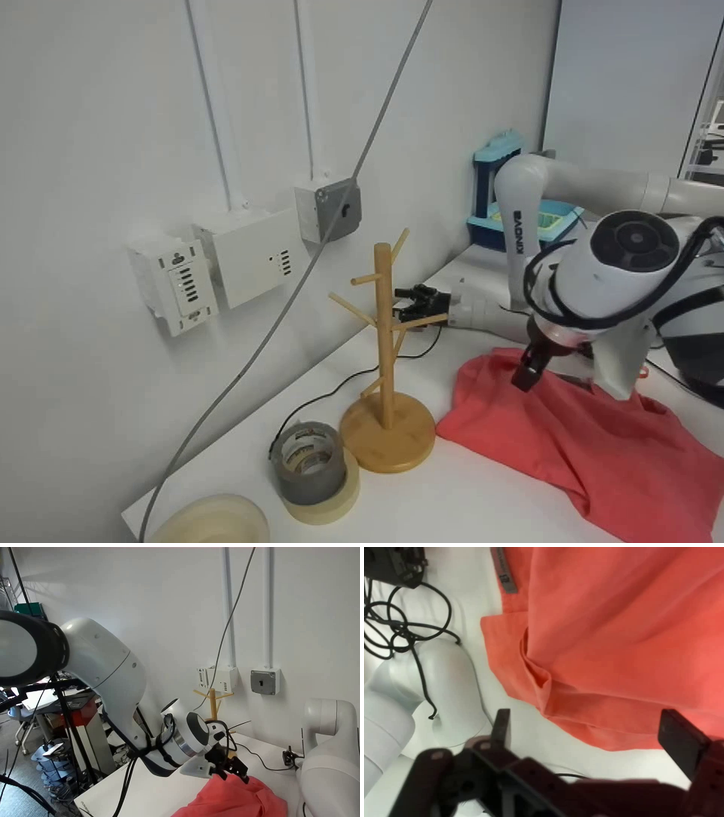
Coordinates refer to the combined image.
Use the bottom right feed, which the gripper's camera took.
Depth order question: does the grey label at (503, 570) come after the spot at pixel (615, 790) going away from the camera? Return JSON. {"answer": true}
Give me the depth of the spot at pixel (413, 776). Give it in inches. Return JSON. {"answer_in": 3.7}
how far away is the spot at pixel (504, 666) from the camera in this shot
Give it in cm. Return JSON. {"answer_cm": 29.1}
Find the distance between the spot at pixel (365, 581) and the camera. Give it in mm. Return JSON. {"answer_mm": 311}
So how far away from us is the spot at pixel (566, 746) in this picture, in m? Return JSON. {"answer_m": 0.345}
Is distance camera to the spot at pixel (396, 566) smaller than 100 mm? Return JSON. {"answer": false}
